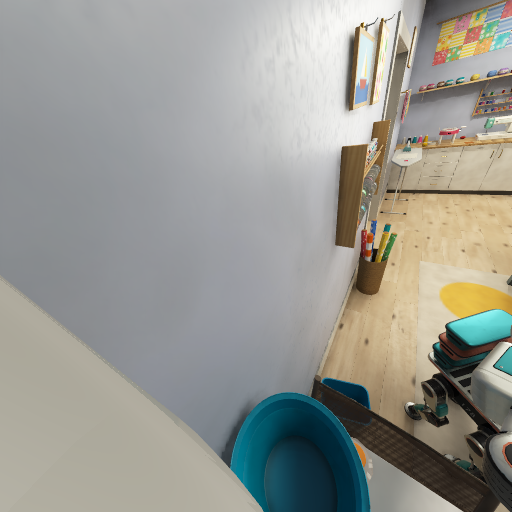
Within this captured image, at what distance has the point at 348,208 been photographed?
94.1 cm

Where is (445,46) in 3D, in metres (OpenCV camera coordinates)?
(2.980, -3.295, 3.025)

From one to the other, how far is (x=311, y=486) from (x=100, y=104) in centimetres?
92.4

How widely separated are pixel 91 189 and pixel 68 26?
0.121 metres

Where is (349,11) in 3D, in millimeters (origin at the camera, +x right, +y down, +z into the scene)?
(290, -758, 597)

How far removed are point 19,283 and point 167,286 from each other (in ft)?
0.435

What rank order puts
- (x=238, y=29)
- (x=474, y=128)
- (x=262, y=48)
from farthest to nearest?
(x=474, y=128) → (x=262, y=48) → (x=238, y=29)

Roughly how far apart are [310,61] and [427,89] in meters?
4.613

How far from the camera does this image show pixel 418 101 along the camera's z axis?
3.501 meters

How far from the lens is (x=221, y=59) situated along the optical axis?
266 mm

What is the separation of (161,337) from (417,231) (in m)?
3.683

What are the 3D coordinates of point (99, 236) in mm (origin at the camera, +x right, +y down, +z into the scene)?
(-157, -20, 193)

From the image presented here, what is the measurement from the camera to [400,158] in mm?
3027

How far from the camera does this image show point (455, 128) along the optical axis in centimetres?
327.2

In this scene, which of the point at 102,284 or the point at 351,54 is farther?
the point at 351,54

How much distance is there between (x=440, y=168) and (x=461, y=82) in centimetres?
124.1

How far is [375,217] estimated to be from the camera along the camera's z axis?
10.728ft

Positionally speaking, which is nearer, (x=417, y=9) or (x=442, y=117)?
(x=417, y=9)

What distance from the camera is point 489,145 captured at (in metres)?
3.005

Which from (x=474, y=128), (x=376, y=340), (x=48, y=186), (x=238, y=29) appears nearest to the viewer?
(x=48, y=186)

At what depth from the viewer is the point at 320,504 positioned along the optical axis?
1.702ft

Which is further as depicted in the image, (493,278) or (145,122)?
(493,278)

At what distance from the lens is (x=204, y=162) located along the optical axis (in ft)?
0.907
